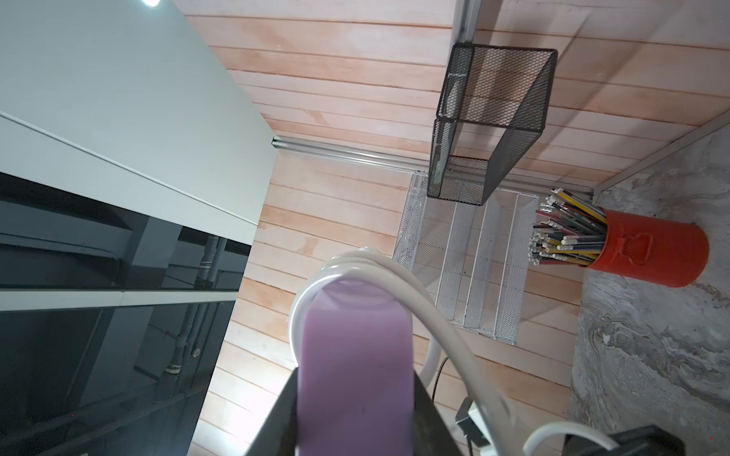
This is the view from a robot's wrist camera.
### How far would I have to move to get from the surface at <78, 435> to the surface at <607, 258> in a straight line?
2.868m

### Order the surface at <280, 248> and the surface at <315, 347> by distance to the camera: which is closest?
the surface at <315, 347>

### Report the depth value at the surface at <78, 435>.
1.725m

